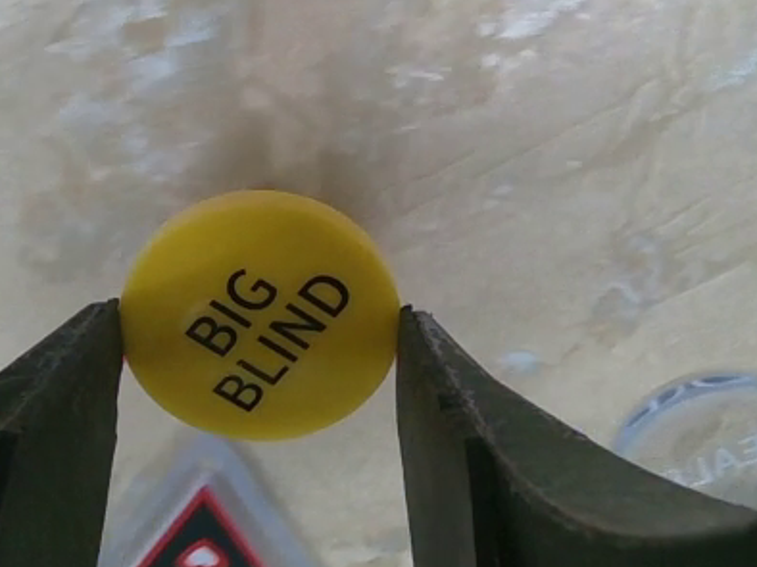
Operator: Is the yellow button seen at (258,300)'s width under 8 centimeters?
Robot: yes
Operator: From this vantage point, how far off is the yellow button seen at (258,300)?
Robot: 14.1 centimeters
